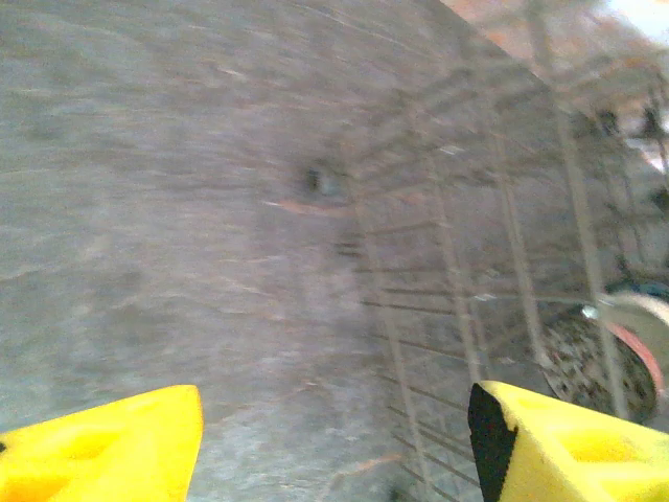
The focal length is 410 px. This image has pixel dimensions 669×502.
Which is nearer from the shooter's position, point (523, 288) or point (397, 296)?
point (397, 296)

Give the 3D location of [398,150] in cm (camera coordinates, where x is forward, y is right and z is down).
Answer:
(44.1, 7.4, -10.9)

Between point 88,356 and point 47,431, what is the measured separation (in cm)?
26.9

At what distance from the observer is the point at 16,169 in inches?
11.36

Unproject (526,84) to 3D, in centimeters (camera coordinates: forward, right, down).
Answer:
(54.6, 26.4, -22.5)

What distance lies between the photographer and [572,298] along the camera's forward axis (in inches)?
21.93

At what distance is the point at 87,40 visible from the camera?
31.4cm

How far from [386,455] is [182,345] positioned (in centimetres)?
23.0

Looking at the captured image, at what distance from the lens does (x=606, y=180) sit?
60.7 centimetres

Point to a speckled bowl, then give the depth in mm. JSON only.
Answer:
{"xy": [591, 357], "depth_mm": 462}

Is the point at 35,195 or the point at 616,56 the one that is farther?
the point at 616,56

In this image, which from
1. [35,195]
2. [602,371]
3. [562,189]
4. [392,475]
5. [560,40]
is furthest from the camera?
[562,189]

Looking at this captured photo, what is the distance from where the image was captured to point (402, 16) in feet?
1.500

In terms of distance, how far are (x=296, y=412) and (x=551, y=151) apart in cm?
47.6

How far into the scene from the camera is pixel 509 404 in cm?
7.7

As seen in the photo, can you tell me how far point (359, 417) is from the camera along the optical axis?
1.306ft

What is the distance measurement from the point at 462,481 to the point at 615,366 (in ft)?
0.656

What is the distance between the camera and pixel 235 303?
0.352 meters
